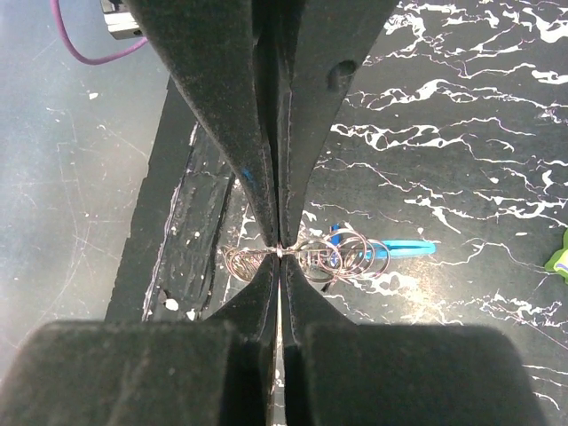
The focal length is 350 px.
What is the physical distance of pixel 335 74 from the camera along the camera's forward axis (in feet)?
0.268

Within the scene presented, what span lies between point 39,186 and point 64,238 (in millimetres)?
93

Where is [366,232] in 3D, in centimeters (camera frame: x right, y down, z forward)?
(9.0, 1.8, 38.0)

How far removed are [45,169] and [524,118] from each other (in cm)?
61.7

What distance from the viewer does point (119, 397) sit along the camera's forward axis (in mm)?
29

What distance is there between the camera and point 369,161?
0.391 metres

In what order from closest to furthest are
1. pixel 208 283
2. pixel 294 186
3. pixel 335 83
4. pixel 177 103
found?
pixel 335 83 → pixel 294 186 → pixel 208 283 → pixel 177 103

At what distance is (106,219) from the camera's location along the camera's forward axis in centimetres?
46.2

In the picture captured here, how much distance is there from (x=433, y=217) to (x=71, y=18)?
1.973ft

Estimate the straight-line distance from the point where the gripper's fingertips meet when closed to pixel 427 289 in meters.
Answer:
0.262

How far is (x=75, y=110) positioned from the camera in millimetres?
504

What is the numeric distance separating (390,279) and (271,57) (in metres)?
0.326

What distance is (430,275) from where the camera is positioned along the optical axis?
35.9 centimetres

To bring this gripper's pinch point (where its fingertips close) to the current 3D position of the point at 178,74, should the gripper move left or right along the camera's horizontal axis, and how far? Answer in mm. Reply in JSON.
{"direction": "left", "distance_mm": 20}

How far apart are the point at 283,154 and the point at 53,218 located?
502 millimetres

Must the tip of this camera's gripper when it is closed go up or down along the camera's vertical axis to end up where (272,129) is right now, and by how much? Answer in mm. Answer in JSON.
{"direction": "up", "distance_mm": 44}

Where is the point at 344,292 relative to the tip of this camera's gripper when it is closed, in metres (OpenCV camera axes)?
(0.067, 0.062, 0.228)

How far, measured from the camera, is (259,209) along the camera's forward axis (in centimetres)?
11.8

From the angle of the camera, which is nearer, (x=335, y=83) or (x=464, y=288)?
(x=335, y=83)

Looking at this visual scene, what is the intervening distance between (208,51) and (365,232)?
1.098 feet

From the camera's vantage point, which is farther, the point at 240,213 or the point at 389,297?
the point at 240,213

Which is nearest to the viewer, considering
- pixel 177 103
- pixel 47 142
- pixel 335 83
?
pixel 335 83

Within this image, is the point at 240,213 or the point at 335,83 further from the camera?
the point at 240,213

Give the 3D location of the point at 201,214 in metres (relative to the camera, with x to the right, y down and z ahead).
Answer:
(-0.103, -0.003, 0.434)

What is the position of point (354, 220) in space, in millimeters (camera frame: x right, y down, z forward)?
(77, 4, 385)

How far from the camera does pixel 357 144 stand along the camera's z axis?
39.7cm

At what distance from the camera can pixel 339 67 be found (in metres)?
0.080
